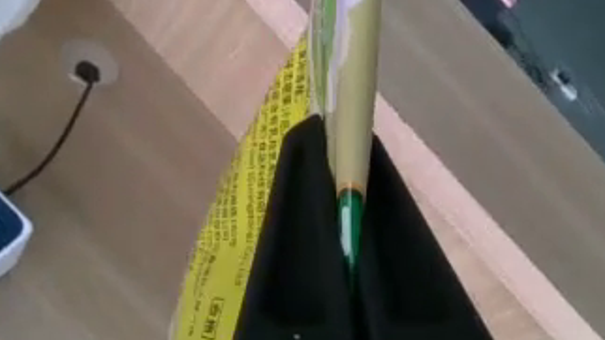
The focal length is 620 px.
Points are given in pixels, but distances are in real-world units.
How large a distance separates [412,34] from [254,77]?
0.19 m

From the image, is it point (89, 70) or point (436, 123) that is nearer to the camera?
point (436, 123)

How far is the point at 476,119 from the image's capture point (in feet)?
1.43

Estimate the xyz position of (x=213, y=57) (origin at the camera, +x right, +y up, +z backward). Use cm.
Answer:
(-8.7, 10.9, -59.8)

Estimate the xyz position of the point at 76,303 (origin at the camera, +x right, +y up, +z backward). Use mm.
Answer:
(-171, -101, -460)

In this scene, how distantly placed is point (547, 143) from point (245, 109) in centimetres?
28.1

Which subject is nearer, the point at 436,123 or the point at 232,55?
the point at 436,123

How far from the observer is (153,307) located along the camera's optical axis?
0.49 meters

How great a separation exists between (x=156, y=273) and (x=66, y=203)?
9.2 centimetres

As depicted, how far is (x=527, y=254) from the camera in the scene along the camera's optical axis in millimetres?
394

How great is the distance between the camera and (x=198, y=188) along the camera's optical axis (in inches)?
22.48

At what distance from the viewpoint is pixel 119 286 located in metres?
0.48

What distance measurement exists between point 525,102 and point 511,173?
88 millimetres

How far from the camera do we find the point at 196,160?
0.58 meters

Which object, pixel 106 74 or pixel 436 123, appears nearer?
pixel 436 123

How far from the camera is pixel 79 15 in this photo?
58.6 centimetres

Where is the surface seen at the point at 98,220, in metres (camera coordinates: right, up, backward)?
(-0.167, -0.042, -0.500)

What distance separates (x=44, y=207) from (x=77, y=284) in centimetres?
6.7

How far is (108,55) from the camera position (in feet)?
1.91

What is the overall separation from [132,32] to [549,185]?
412 mm

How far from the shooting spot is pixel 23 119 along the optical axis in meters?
0.50
